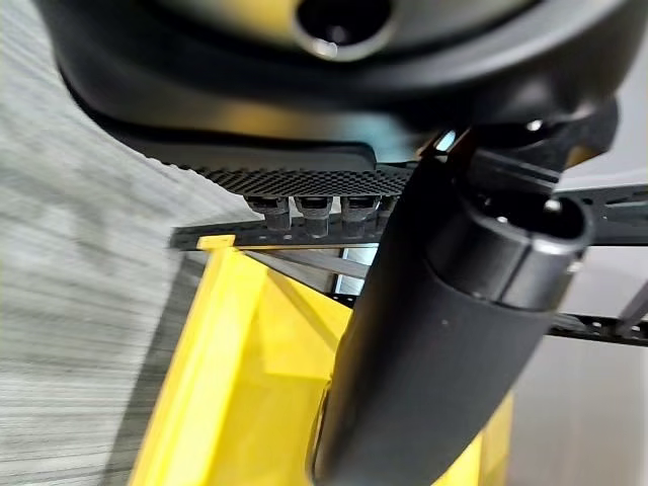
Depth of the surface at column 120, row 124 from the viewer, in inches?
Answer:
I'd say 2.2 inches.
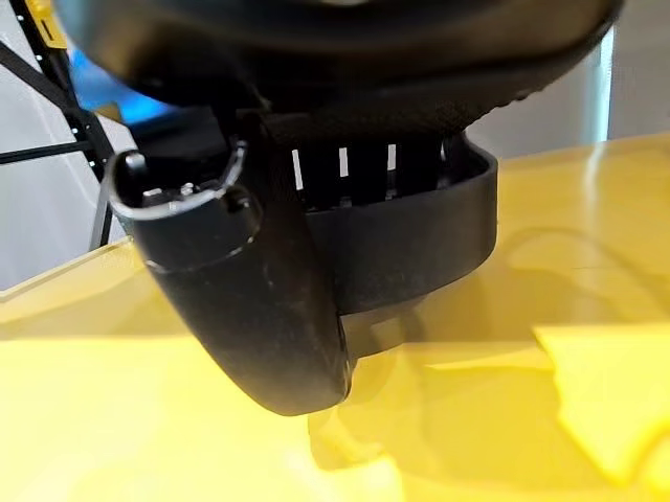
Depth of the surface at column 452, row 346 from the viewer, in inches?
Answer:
I'd say 5.1 inches.
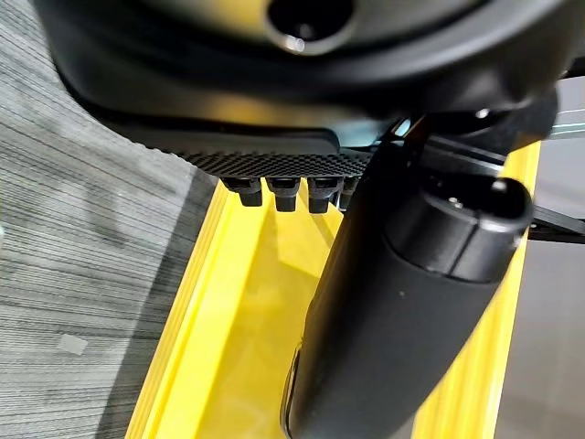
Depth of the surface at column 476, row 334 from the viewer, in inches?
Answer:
I'd say 8.5 inches.
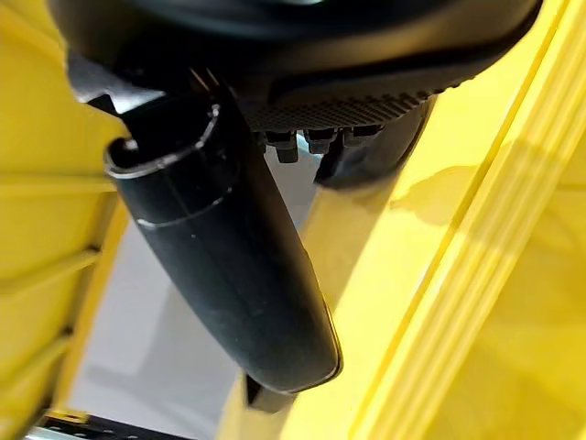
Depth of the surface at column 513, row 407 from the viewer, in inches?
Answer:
I'd say 6.8 inches.
